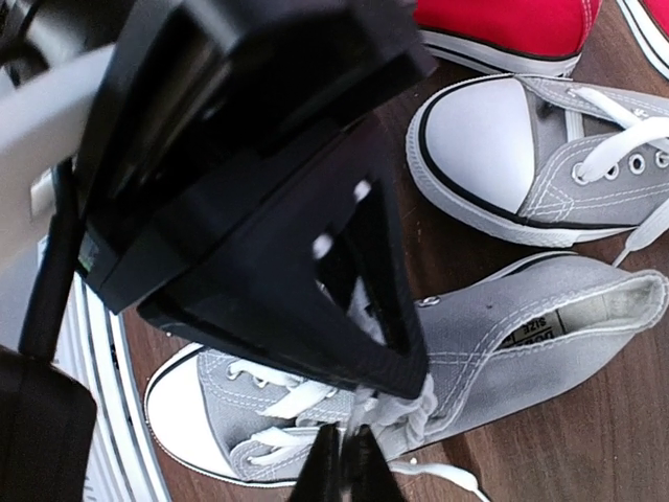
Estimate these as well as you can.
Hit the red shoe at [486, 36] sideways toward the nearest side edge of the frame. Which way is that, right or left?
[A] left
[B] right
[B]
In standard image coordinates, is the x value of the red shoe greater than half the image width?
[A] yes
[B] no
[A]
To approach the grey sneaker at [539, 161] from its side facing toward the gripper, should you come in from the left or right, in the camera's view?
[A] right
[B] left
[B]
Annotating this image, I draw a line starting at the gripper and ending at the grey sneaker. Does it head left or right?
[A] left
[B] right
[B]
